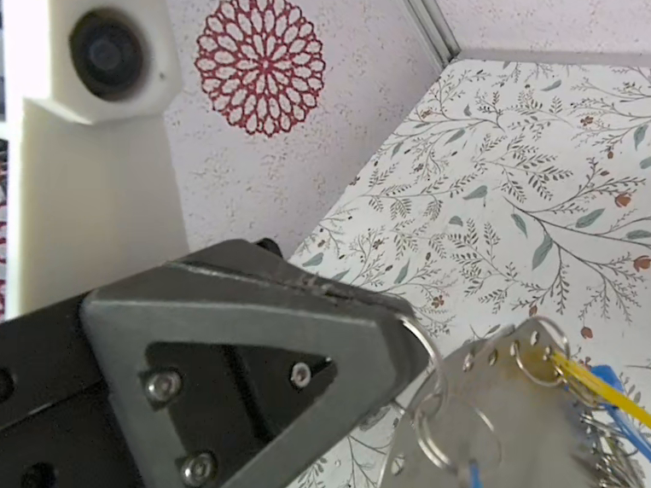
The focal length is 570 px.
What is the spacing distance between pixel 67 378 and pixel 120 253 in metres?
0.04

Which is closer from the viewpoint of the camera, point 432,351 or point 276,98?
point 432,351

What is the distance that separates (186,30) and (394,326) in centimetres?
67.2

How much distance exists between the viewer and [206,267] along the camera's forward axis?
6.38 inches

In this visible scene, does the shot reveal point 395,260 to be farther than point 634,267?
Yes

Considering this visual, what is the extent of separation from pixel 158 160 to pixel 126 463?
0.260 feet

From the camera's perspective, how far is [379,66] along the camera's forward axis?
857mm

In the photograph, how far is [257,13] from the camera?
29.65 inches

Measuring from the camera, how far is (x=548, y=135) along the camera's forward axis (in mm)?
601

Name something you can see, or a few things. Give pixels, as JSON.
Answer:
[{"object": "keys", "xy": [613, 407]}]

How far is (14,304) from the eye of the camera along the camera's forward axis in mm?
175

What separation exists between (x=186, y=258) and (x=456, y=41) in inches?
31.58

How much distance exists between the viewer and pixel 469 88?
0.76 metres

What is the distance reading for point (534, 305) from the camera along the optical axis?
0.48m

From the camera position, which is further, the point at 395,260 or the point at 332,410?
the point at 395,260

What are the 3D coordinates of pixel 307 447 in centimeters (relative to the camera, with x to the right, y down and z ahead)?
(-0.2, 4.2, 13.5)

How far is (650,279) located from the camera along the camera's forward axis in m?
0.42

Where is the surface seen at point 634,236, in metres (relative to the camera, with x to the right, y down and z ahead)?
(0.269, -0.005, 0.451)
